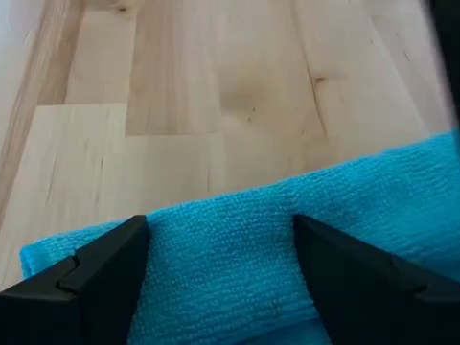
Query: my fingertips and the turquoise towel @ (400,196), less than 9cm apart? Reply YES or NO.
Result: YES
